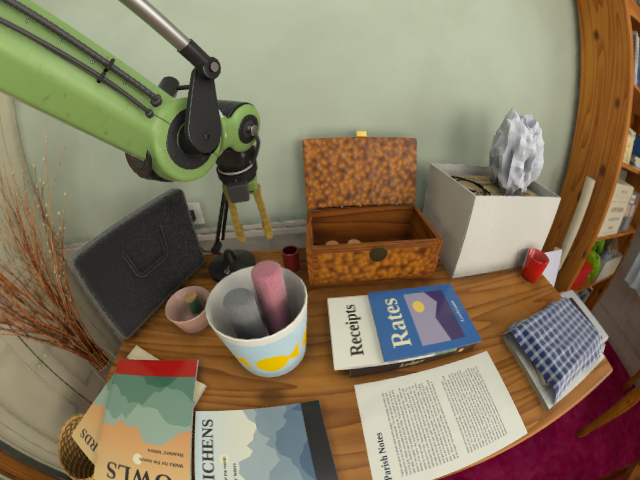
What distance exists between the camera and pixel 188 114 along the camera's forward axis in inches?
7.87

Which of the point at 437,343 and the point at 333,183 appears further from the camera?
the point at 333,183

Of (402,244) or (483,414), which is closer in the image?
(483,414)

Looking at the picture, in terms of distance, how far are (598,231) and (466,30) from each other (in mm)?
971

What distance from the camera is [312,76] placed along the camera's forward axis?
59.8 centimetres

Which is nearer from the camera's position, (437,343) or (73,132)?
(437,343)

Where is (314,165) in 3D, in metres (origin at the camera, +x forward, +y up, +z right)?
(0.675, 0.206, -0.015)

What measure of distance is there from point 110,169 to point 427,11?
1182mm

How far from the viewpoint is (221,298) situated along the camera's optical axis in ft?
1.43

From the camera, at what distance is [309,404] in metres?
0.37

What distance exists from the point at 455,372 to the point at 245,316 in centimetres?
40.6

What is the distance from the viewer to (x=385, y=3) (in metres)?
0.47

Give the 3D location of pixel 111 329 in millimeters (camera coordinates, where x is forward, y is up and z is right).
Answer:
(1152, -575, -1340)

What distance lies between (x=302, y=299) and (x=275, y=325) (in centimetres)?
7.0

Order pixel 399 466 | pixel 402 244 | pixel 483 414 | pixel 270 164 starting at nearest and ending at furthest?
1. pixel 399 466
2. pixel 483 414
3. pixel 402 244
4. pixel 270 164

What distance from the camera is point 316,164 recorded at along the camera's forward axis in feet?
2.21

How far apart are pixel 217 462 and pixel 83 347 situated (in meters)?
0.85

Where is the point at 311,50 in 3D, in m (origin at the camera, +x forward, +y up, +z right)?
(0.555, 0.521, -0.023)

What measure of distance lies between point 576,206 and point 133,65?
180.6 cm

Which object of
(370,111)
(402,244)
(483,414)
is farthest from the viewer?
(370,111)

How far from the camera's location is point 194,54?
0.543 ft

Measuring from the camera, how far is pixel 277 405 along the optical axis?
1.225 feet

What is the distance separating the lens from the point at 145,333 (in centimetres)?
49.3
